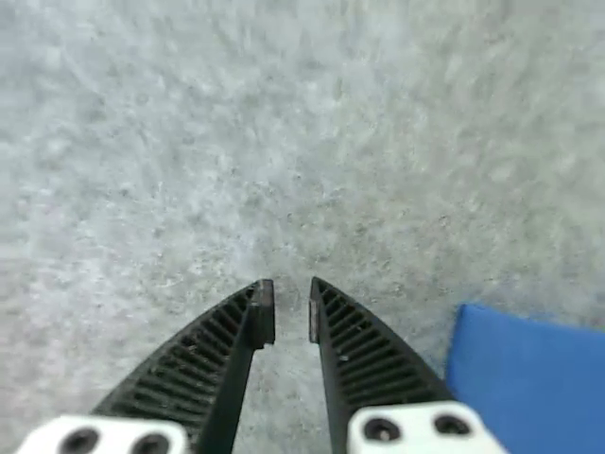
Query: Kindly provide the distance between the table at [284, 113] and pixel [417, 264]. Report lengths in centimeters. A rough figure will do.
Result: 6cm.
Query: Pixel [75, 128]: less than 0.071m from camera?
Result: No.
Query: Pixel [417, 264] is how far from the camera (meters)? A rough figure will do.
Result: 0.14m.
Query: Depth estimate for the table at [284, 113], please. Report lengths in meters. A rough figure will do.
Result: 0.12m.
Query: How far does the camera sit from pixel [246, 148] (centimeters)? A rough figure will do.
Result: 12cm.
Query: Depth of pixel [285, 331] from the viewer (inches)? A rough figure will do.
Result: 5in.
